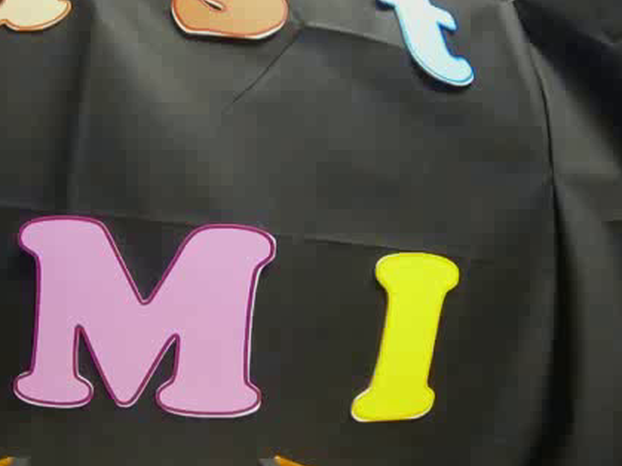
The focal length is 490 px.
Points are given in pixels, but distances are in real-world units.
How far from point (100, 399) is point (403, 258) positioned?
558mm

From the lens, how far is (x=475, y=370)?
0.866 m

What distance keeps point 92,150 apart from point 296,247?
35.6 centimetres

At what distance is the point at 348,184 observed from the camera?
0.801m

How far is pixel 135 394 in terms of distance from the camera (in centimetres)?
63.1

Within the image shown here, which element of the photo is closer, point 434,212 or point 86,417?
point 86,417

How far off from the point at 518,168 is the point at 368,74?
401mm

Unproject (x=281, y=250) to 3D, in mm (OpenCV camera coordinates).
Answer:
(-45, 30, 737)

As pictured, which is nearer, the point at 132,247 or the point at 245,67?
the point at 132,247

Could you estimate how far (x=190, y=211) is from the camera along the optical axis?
27.16 inches

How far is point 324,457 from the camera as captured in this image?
0.736m

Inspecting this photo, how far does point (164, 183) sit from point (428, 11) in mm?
786

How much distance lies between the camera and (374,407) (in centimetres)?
77.5

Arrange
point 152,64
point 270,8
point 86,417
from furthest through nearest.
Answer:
point 270,8 > point 152,64 > point 86,417

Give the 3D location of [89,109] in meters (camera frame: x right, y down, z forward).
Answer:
(-0.329, -0.226, 0.658)

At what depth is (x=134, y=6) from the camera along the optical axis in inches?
28.87

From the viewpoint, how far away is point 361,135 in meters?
0.831

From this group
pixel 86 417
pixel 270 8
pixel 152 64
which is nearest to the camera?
pixel 86 417

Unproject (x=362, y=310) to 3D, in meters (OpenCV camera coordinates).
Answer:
(0.090, 0.142, 0.781)

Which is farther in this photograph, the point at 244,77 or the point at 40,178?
the point at 244,77

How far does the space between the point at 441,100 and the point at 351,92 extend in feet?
0.707

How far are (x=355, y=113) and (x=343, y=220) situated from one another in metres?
0.224

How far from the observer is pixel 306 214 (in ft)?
2.498
